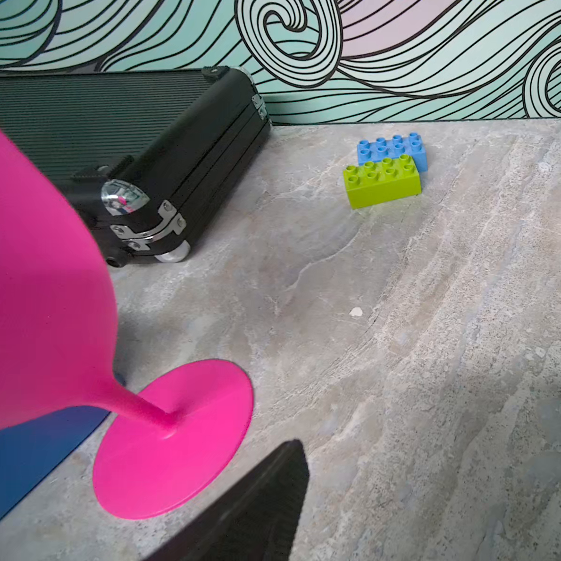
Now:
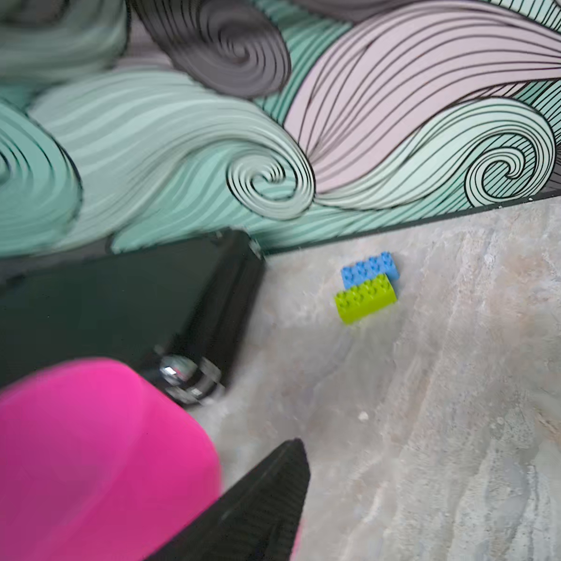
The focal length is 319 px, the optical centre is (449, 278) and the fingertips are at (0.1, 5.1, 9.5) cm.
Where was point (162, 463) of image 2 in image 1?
out of view
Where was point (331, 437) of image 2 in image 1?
[311, 328]
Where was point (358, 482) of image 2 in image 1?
[335, 389]
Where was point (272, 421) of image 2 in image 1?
[240, 296]
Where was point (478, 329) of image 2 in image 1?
[522, 241]
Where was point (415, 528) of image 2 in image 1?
[404, 463]
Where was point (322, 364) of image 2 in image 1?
[316, 246]
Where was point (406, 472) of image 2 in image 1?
[402, 389]
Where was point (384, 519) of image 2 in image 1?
[362, 442]
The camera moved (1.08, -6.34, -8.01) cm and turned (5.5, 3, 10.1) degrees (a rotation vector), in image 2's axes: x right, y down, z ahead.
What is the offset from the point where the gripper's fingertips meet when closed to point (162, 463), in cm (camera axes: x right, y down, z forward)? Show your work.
In image 1: out of view, so can't triangulate
Depth by eye ≈ 14.4 cm
Right of the camera ≈ -13.0 cm
Down from the camera ≈ 7.8 cm
Offset = (right, down, depth) - fingertips = (-13.0, 7.8, 14.4) - (0.1, 5.1, 9.5) = (-13.1, 2.7, 4.9) cm
Would closing now pinch that exact spot? no
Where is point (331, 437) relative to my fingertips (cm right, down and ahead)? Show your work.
In image 1: (311, 328)
Lens distortion: small, but non-square pixels can throw off triangulation
Depth by eye ≈ 27.5 cm
Right of the camera ≈ -10.2 cm
Down from the camera ≈ 12.9 cm
Offset = (right, down, depth) - fingertips = (-10.2, 12.9, 27.5) - (0.1, 5.1, 9.5) = (-10.3, 7.8, 18.0) cm
Would closing now pinch that exact spot? no
